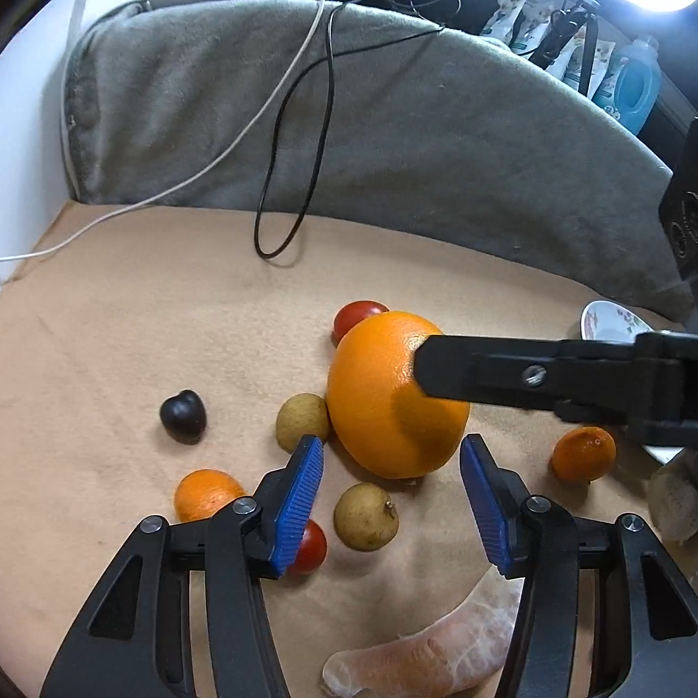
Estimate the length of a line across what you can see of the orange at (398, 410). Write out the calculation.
True size: about 6.9 cm
Endpoints: (364, 319), (423, 474)
Apparent size = sqrt((423 - 364)^2 + (474 - 319)^2) = 166 px
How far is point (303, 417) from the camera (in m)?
0.138
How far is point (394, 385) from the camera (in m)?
0.122
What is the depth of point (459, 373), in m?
0.097
